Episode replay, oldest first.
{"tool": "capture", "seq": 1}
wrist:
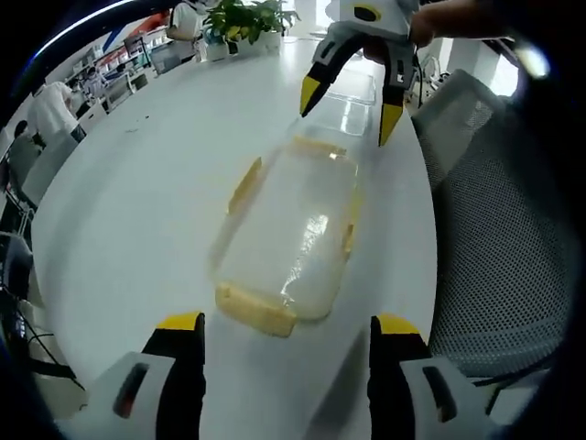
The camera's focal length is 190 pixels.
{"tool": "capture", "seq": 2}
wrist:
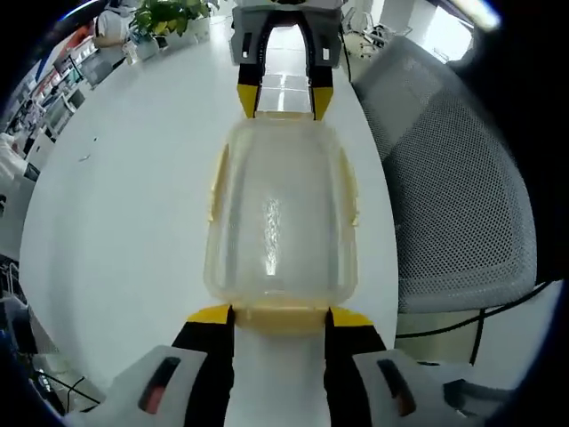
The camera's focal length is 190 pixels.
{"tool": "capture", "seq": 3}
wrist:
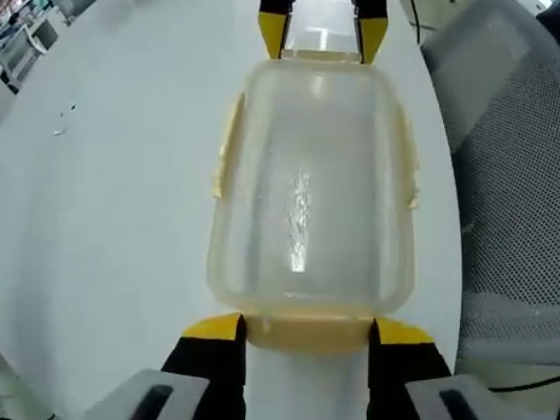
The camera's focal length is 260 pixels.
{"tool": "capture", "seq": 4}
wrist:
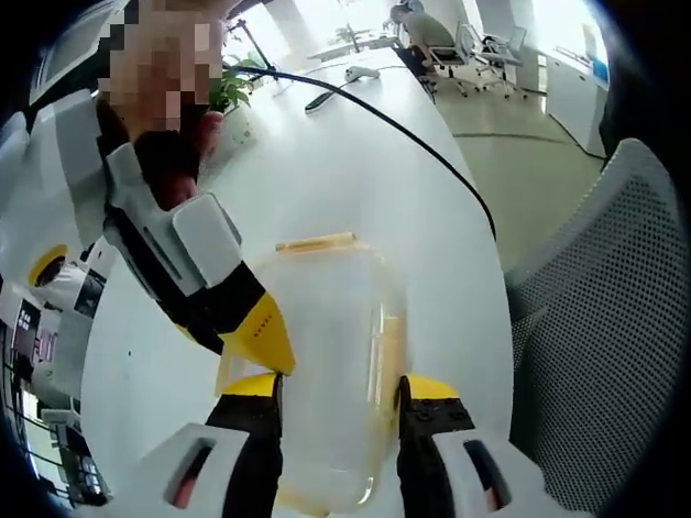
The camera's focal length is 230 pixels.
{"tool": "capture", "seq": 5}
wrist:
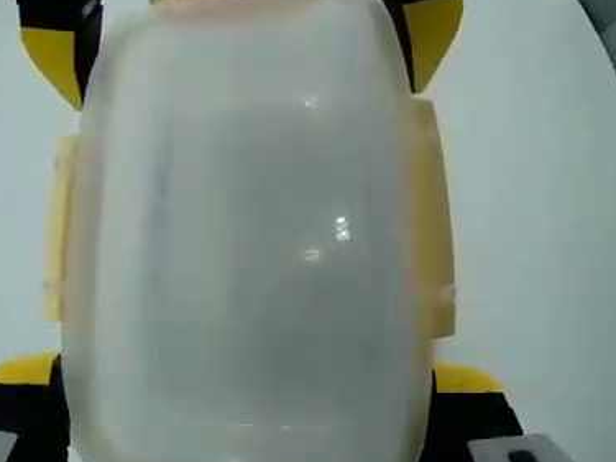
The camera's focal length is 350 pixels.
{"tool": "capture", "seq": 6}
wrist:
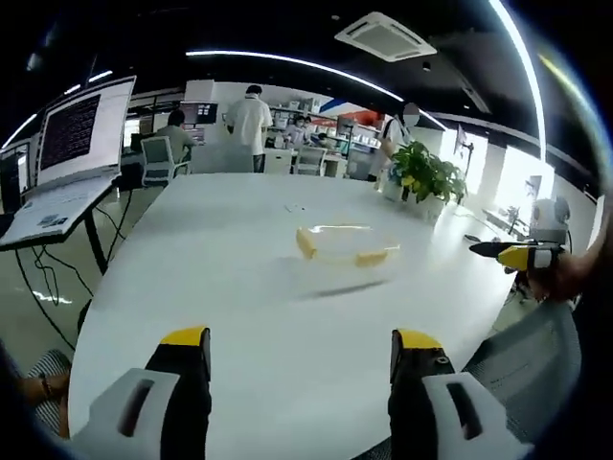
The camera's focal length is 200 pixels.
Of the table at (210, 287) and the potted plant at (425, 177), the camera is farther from the potted plant.
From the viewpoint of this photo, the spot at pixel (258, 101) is 214.9 centimetres away.
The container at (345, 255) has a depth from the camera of 29.0 centimetres.
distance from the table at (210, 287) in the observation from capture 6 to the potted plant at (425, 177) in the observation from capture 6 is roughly 86.3 centimetres
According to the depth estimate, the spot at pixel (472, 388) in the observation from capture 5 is 8.6 centimetres from the camera.
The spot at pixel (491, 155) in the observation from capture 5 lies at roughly 16.1 centimetres from the camera.
